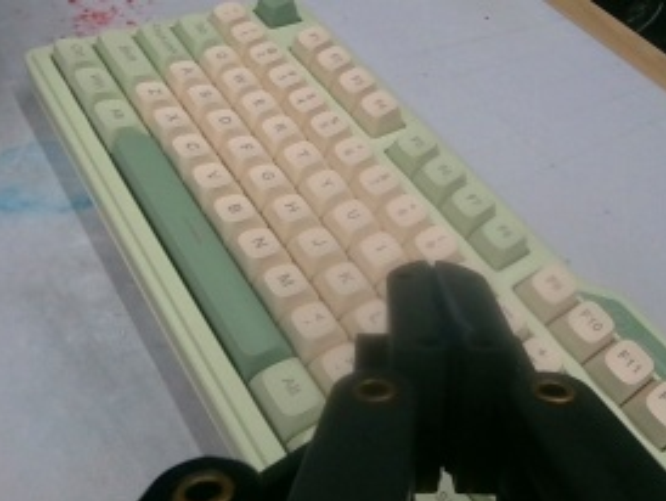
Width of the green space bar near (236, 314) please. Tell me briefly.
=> 1.5 cm or so.
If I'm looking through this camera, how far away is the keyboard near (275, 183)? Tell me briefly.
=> 20.9 cm.
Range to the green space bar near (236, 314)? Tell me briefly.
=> That's 17.4 cm.
